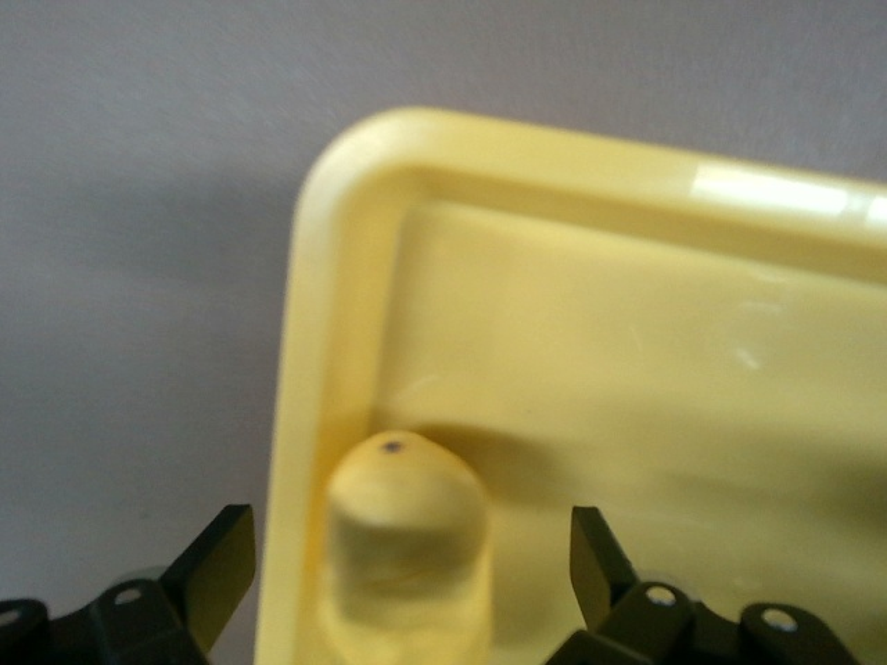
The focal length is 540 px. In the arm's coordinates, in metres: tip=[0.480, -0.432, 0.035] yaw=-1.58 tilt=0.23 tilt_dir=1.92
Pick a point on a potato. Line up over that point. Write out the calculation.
Potato: pixel (409, 547)
Going straight down, the gripper lands at: (414, 541)
Offset right in the image ≈ 0.000 m
Offset up in the image ≈ 0.001 m
Image right, in the arm's axes = (cos(yaw), sin(yaw)) = (cos(-1.58), sin(-1.58)) = (-0.009, -1.000)
Image up, in the arm's axes = (-sin(yaw), cos(yaw)) = (1.000, -0.009)
Move = offset right · image right + offset up · image up = 0.000 · (-0.009, -1.000) + 0.001 · (1.000, -0.009) = (0.001, 0.000) m
New position = tip + move = (0.480, -0.432) + (0.001, 0.000) = (0.481, -0.432) m
Length of the move = √(0.001² + 0.000²) = 0.001 m
Lined up to begin with (within 0.02 m)? 0.001 < 0.02, so yes
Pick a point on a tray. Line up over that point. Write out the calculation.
Tray: pixel (333, 276)
Going straight down, the gripper lands at: (414, 541)
Offset right in the image ≈ -0.029 m
Offset up in the image ≈ 0.080 m
Image right, in the arm's axes = (cos(yaw), sin(yaw)) = (cos(-1.58), sin(-1.58)) = (-0.009, -1.000)
Image up, in the arm's axes = (-sin(yaw), cos(yaw)) = (1.000, -0.009)
Move = offset right · image right + offset up · image up = -0.029 · (-0.009, -1.000) + 0.080 · (1.000, -0.009) = (0.080, 0.028) m
New position = tip + move = (0.480, -0.432) + (0.080, 0.028) = (0.560, -0.404) m
Length of the move = √(0.080² + 0.028²) = 0.085 m
Lined up to begin with (within 0.02 m)? 0.085 ≥ 0.02, so no
